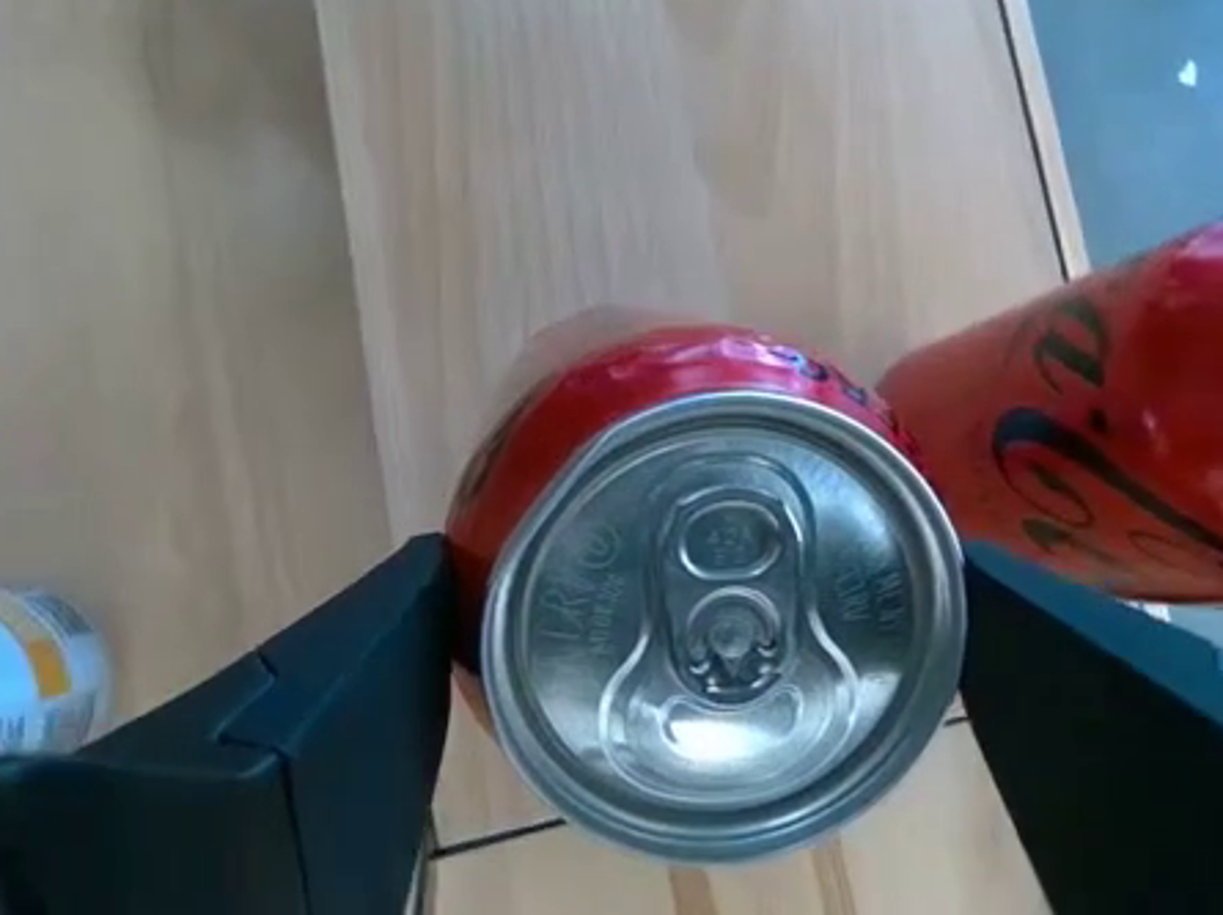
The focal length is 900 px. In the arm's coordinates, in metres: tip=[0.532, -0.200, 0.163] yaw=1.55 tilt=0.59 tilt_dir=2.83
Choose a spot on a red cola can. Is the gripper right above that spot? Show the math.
Red cola can: at (710, 616)
Spot straight below the gripper: (722, 574)
Gap right in the image ≈ -0.006 m
Gap up in the image ≈ -0.005 m
Image right, in the arm's axes = (cos(yaw), sin(yaw)) = (cos(1.55), sin(1.55)) = (0.021, 1.000)
Image up, in the arm's axes = (-sin(yaw), cos(yaw)) = (-1.000, 0.021)
Move = gap right × image right + gap up × image up = -0.006 × (0.021, 1.000) + (-0.005) × (-1.000, 0.021) = (0.005, -0.006) m
New position = tip + move = (0.532, -0.200) + (0.005, -0.006) = (0.537, -0.206) m
Length of the move = √(0.005² + (-0.006)²) = 0.008 m
Lined up (within 0.02 m)? 0.008 < 0.02, so yes
